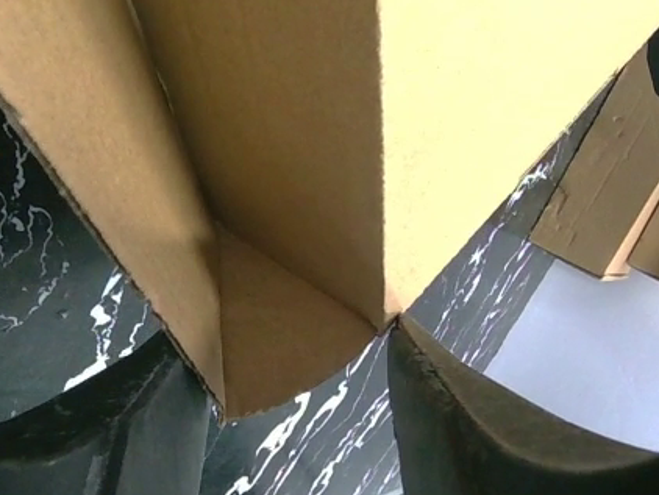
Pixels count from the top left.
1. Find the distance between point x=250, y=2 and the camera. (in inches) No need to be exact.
3 inches.
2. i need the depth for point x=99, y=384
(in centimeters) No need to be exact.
10 centimeters.
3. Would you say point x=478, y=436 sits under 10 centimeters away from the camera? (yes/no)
Yes.
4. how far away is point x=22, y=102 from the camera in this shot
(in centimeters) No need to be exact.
6 centimeters.
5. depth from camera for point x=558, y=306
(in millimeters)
651 millimeters.
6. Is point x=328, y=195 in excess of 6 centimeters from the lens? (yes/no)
Yes.
